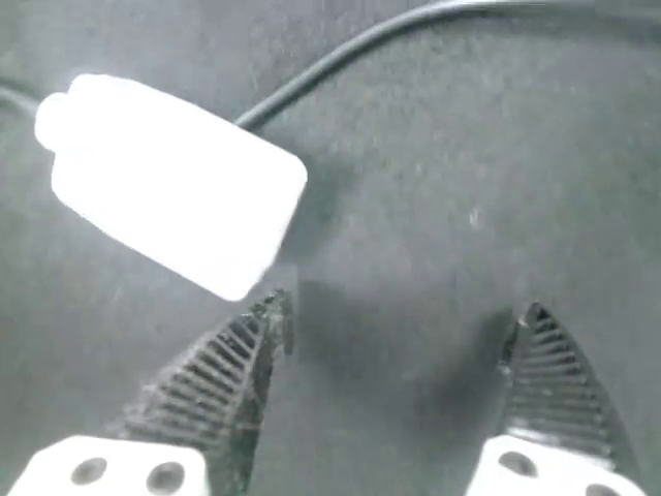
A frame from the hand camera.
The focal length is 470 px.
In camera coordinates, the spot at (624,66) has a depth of 11.3cm.
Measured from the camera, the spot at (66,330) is 13.6cm away.
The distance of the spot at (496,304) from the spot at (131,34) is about 11.8cm.
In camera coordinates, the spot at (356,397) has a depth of 14.4cm.
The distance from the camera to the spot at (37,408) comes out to 14.5cm.
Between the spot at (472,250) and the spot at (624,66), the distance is 5.7cm.
